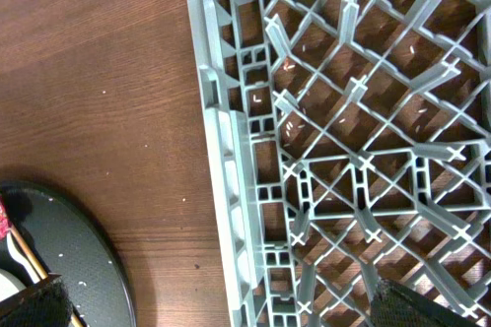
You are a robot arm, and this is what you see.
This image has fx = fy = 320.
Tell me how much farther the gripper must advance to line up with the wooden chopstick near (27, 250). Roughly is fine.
29cm
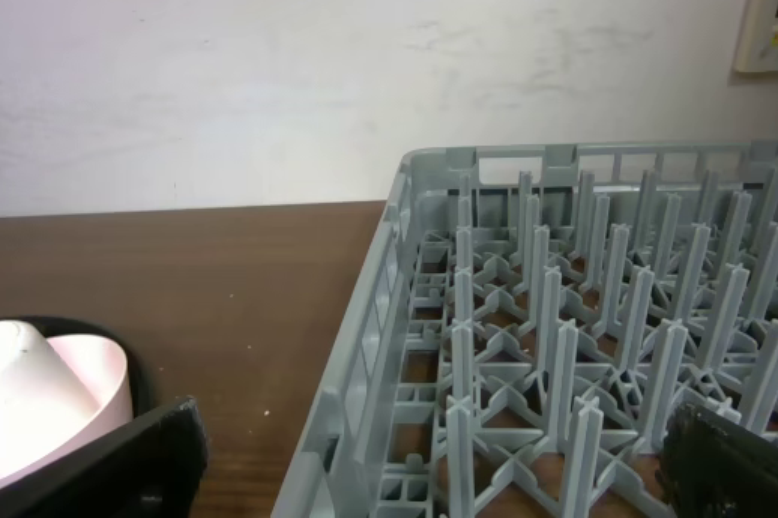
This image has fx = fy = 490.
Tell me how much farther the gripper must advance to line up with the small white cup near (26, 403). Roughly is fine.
12cm
